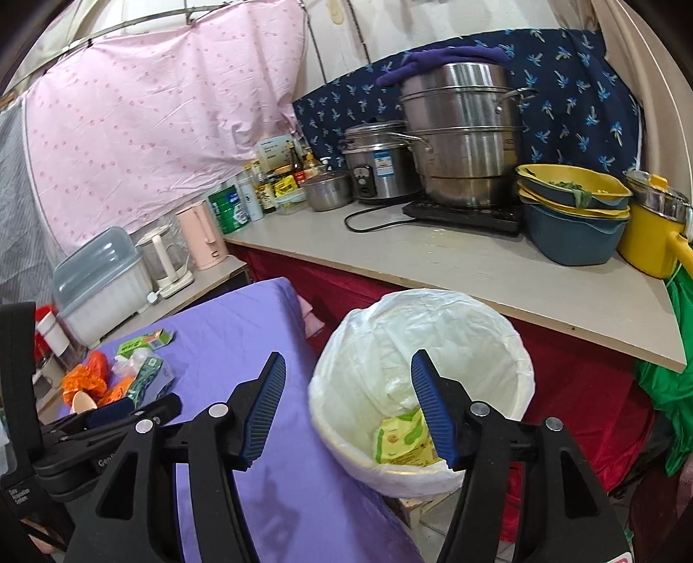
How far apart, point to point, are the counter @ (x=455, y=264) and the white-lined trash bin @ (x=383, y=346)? approximately 187 mm
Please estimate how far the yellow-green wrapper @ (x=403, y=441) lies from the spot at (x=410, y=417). approximately 54 mm
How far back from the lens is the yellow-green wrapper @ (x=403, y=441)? approximately 378 mm
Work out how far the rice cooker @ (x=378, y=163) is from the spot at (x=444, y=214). approximately 298 mm
